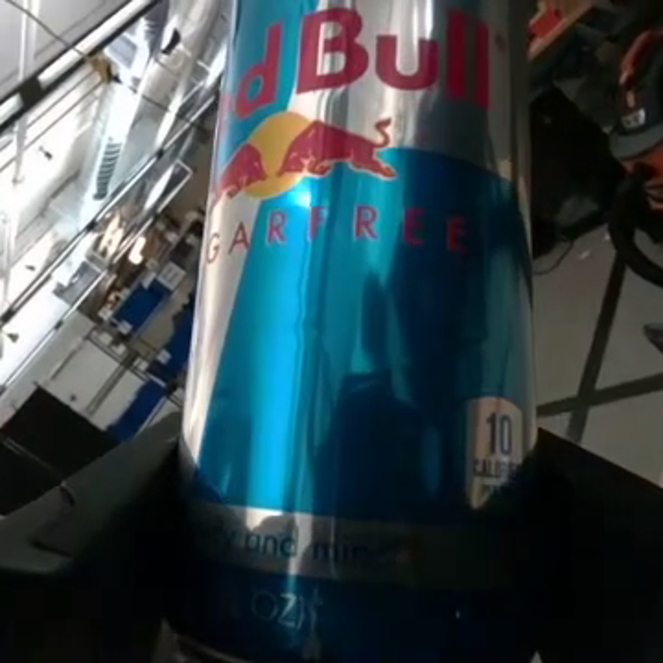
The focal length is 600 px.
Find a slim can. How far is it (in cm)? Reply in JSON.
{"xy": [360, 424], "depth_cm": 7.0}
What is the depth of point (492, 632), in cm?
6.9
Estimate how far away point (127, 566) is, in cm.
7.0
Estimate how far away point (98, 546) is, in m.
0.06
